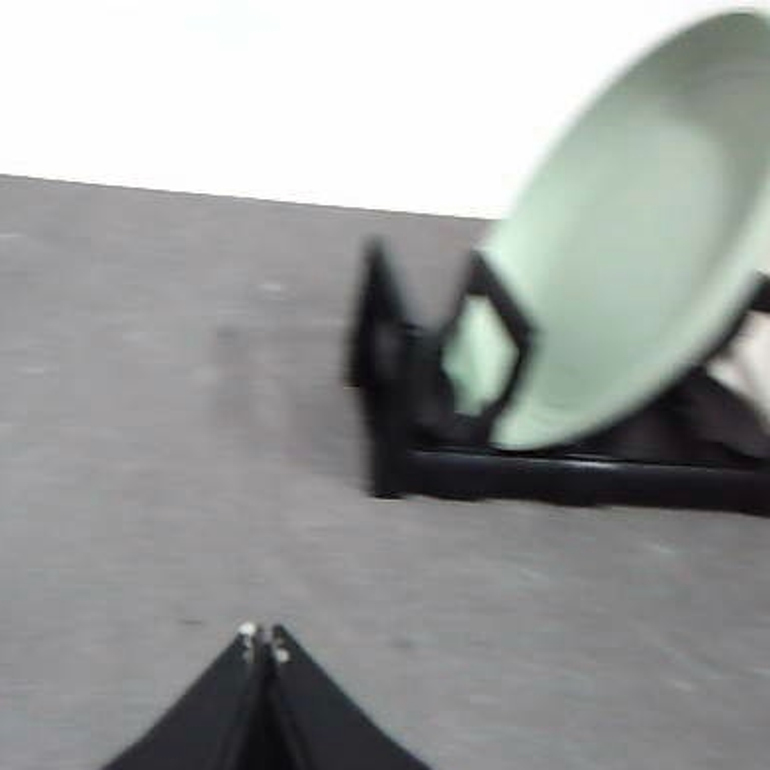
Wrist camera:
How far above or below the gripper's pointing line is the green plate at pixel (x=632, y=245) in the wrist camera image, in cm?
2.7 centimetres up

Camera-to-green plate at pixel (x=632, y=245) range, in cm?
40.1 centimetres

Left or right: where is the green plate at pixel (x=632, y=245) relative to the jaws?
Right

